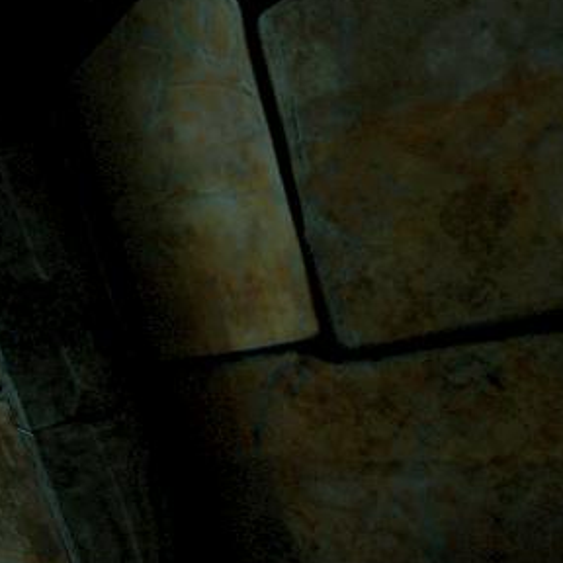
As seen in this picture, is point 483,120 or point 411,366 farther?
point 411,366

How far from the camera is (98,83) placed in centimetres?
86

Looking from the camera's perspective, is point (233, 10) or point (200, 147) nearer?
point (233, 10)

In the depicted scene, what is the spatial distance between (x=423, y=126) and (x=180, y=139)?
0.30m

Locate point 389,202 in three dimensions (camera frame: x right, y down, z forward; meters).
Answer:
(0.12, -0.08, 0.72)

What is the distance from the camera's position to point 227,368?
2.80 feet

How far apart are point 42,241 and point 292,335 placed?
0.34 metres

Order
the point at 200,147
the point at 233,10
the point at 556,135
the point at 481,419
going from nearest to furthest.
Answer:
1. the point at 556,135
2. the point at 481,419
3. the point at 233,10
4. the point at 200,147

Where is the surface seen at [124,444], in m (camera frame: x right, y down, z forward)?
(-0.22, 0.23, 0.83)

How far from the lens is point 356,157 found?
73cm

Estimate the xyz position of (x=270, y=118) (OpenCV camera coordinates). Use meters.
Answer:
(-0.01, -0.18, 0.76)

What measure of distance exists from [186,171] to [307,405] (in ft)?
1.11

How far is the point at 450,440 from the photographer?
0.73 metres

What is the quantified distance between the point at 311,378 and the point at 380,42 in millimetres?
384

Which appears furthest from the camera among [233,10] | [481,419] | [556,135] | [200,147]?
[200,147]

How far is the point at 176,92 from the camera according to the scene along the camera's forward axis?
0.81m

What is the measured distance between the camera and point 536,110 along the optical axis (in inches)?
25.3

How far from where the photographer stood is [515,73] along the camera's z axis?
0.65 m

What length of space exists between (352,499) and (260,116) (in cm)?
49

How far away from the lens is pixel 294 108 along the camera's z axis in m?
0.75

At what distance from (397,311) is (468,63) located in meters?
0.26

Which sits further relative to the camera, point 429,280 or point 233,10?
point 233,10

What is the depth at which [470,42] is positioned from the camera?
660 mm
